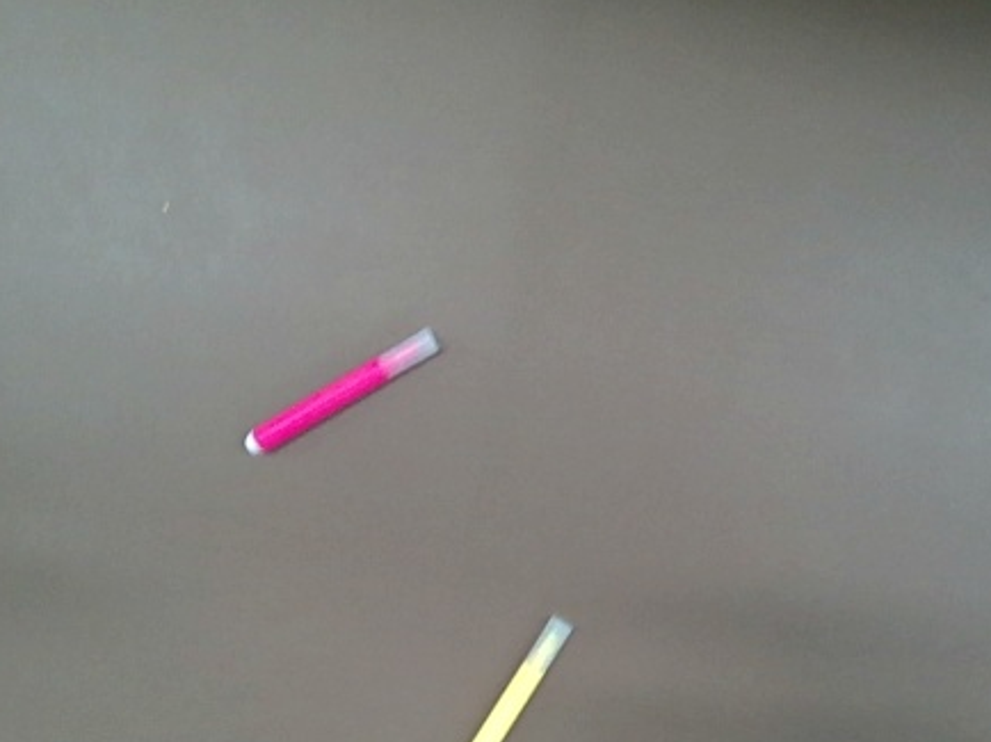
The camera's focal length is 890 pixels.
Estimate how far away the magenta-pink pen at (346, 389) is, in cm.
55.7
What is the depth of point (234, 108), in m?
0.529
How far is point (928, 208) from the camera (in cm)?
53.6
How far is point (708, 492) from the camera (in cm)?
56.0
